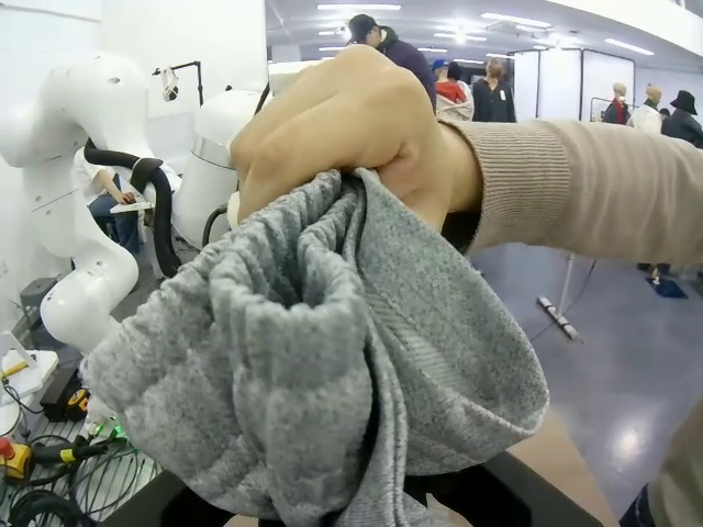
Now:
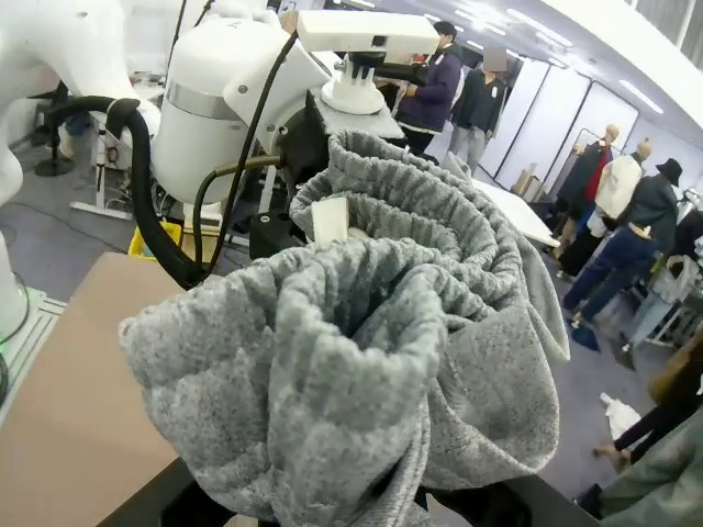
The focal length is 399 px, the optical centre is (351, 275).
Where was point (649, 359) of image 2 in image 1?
out of view
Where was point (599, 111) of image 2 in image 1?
[599, 76]
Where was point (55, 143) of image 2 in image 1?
hidden
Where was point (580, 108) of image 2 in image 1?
[582, 80]
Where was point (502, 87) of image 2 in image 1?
[507, 88]
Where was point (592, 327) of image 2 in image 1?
[673, 279]
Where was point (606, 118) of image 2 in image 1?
[609, 79]
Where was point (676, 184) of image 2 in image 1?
[694, 113]
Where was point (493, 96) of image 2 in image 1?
[503, 98]
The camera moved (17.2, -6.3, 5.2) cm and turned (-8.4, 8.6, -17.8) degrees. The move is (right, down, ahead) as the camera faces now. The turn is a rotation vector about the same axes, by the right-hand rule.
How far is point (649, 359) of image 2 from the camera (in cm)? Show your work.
Same point in image 1: out of view, so can't triangulate
Estimated depth ~ 289.2 cm
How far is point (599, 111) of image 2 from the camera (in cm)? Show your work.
Same point in image 1: (599, 76)
Lens distortion: too large to triangulate
Estimated depth ~ 395.5 cm
